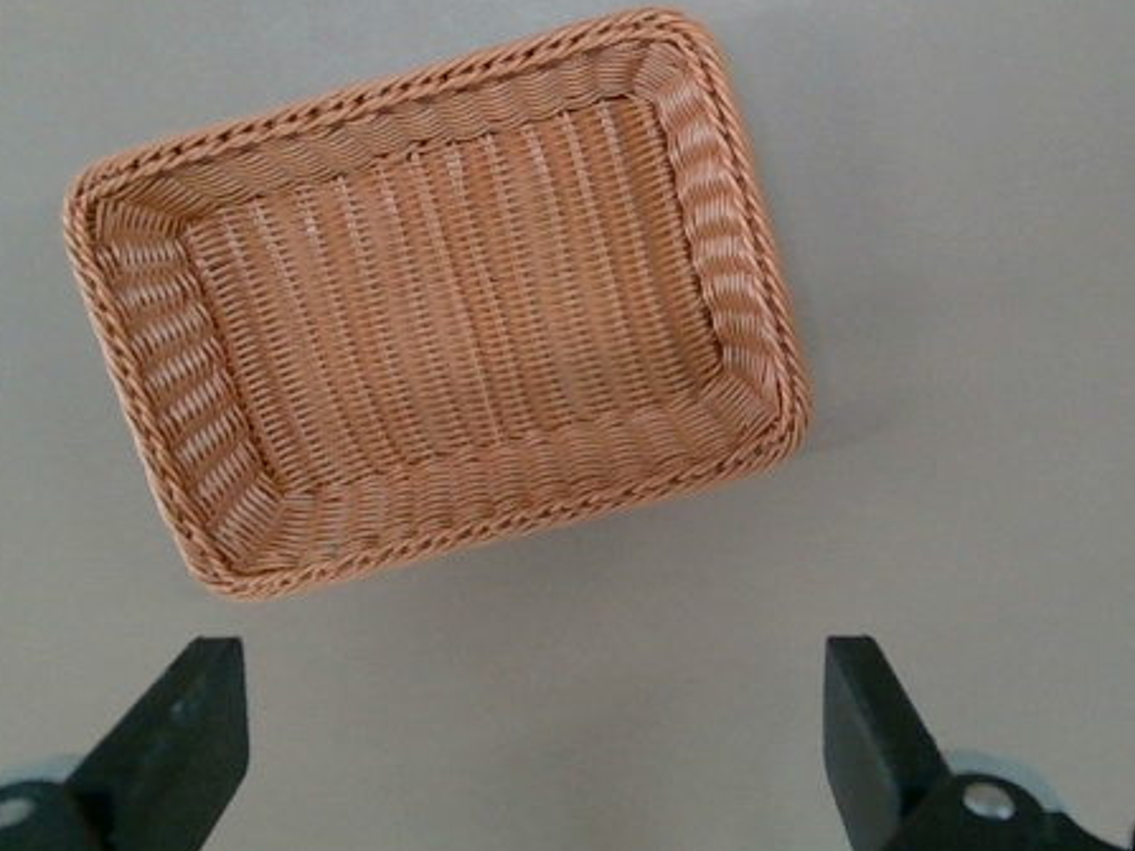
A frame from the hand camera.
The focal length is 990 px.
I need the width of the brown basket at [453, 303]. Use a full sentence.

The physical width of the brown basket at [453, 303] comes out to 0.240 meters.

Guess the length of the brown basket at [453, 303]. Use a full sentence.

Tip to tip, the brown basket at [453, 303] measures about 0.339 meters.

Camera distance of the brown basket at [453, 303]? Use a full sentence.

The brown basket at [453, 303] lies at roughly 0.553 meters from the camera.

